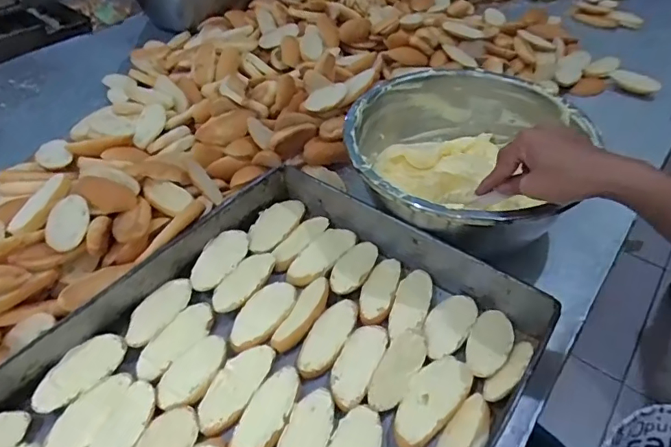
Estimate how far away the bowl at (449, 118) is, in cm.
62.3
